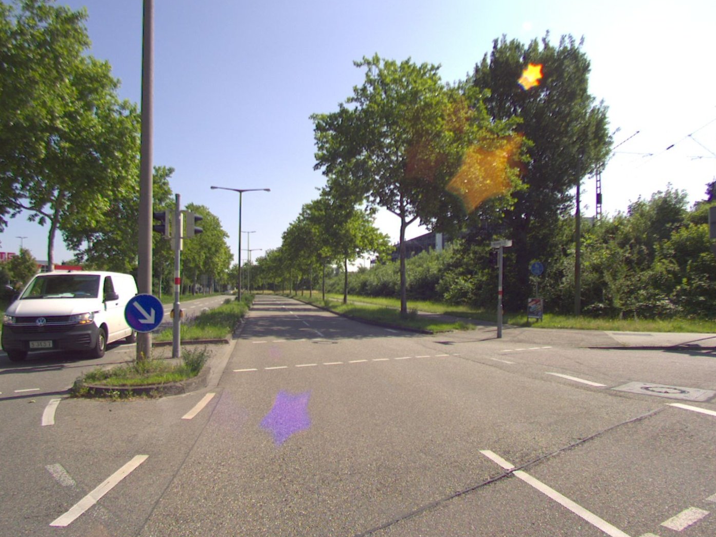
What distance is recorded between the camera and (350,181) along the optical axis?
85.3 feet

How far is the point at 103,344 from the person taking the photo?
1092 centimetres

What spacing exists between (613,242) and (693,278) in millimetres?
7810

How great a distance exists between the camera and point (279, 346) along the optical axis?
46.7 feet

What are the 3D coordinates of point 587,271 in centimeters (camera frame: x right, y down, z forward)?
(1327, 21, 3094)

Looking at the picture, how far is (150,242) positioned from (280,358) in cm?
3660

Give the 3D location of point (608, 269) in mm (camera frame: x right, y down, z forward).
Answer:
(13096, 64, 27970)

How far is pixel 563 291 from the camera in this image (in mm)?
31240

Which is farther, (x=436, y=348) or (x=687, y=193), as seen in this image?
(x=687, y=193)

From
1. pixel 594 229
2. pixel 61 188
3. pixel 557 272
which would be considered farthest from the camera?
pixel 594 229

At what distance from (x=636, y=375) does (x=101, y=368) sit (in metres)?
10.5

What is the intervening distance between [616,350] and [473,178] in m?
8.98

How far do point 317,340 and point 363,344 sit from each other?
1.74 metres

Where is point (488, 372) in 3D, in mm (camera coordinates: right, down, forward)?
(2609, 2042, 10520)

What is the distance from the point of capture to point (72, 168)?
77.4 feet

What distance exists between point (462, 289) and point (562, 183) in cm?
1598

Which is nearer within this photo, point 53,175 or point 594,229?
point 53,175

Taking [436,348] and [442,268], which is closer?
[436,348]

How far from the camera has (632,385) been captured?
9461mm

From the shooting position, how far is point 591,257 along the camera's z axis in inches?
1275

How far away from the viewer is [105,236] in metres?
37.6

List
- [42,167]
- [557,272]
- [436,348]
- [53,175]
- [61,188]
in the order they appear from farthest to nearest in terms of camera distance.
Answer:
[557,272] > [53,175] > [61,188] > [42,167] > [436,348]

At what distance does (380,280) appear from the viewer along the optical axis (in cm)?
7572
